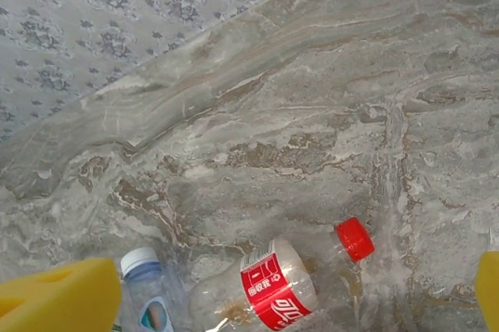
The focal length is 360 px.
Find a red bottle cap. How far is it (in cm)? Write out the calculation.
Location: (353, 235)
Endpoints: (345, 221), (366, 256)
Apparent span = √((366 - 345)² + (256 - 221)²) = 41 px
Actual span ≈ 2.9 cm
Distance from the camera = focal length · actual span / apparent span = 360 · 2.9 / 41 = 25.5 cm
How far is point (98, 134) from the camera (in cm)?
48.9
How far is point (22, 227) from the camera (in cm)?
47.2
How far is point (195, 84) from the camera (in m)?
0.454
